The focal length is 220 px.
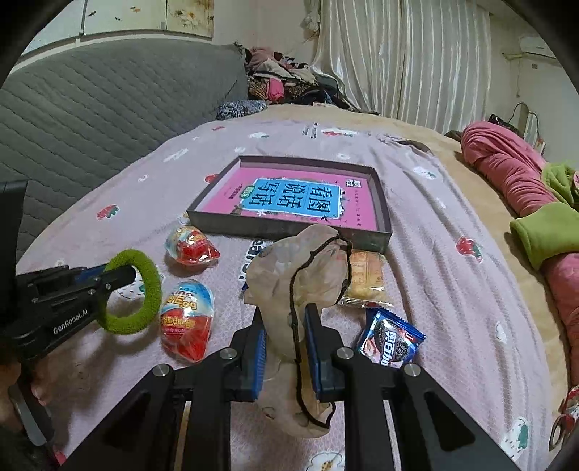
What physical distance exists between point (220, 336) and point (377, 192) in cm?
35.3

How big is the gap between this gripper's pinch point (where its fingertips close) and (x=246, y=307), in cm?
10.2

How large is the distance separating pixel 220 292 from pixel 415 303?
0.218 metres

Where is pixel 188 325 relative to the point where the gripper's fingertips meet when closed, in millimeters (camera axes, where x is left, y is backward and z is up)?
(83, -36, -24)

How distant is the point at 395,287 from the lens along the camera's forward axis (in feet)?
0.780

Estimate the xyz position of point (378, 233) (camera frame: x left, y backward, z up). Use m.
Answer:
(-0.119, -0.272, 0.025)

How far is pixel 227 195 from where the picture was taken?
1.291ft

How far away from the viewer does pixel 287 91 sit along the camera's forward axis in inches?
58.60

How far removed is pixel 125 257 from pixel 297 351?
6.85 inches

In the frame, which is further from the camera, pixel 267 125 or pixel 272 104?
pixel 272 104

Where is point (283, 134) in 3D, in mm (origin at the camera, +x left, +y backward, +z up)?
(13, -648, 383)

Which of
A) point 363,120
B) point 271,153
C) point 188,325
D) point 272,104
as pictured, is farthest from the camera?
point 272,104

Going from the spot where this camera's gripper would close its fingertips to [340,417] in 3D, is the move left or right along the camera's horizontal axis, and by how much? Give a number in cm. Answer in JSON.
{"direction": "right", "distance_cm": 4.0}

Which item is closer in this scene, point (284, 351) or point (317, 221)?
point (284, 351)

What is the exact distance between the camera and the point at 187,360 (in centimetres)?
17.3

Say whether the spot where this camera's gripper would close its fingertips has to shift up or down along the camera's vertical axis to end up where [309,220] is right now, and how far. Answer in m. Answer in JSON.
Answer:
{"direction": "up", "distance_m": 0.087}

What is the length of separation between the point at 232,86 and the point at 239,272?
58.40 inches

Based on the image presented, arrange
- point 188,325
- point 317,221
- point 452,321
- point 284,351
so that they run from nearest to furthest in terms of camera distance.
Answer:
point 284,351
point 188,325
point 452,321
point 317,221

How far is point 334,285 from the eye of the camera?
11.7 centimetres

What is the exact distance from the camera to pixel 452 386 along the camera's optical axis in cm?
13.9

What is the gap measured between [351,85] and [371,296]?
102.23 inches

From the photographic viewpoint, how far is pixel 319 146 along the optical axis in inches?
22.26

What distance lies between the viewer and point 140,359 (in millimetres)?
166

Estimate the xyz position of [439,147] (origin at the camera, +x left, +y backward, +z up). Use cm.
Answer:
(-71.7, -78.0, 49.9)

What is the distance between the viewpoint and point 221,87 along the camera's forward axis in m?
1.054

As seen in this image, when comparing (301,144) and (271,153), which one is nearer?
(271,153)

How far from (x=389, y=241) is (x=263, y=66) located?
6.279 feet
